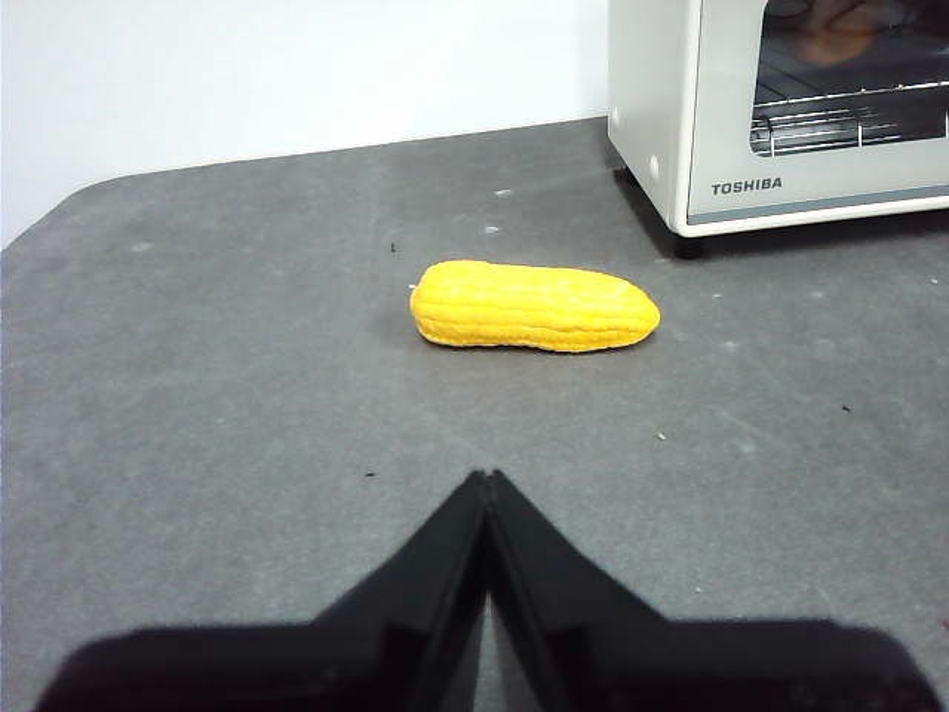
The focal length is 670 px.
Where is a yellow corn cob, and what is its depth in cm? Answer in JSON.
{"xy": [534, 304], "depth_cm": 35.5}
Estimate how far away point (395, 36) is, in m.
0.689
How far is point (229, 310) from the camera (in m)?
0.449
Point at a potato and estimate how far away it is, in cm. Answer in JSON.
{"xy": [835, 33], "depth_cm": 35.1}
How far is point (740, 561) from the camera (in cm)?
24.8
